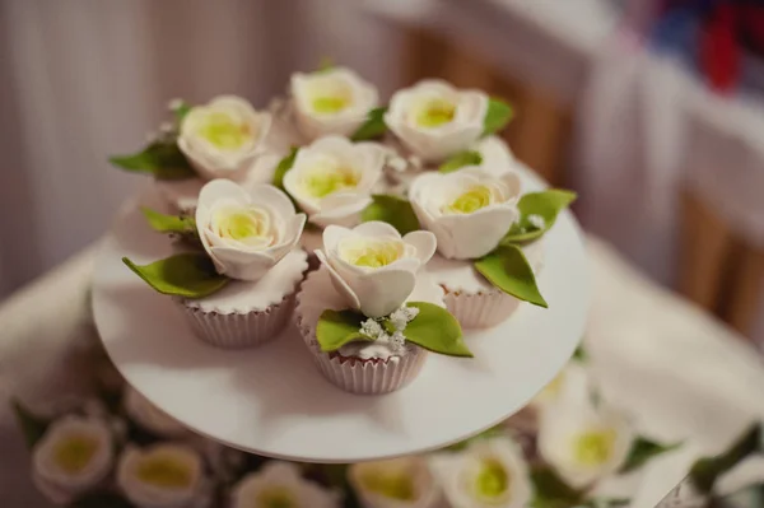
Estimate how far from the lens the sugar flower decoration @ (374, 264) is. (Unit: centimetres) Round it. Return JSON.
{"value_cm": 59}
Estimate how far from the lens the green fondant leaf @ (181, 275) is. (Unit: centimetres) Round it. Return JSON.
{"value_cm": 61}
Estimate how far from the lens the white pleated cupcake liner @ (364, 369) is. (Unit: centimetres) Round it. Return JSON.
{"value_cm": 59}
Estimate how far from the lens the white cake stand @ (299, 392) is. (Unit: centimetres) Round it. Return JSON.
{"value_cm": 60}
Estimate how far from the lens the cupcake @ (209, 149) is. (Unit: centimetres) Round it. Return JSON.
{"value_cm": 66}
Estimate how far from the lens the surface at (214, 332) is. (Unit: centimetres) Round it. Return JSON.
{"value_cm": 61}
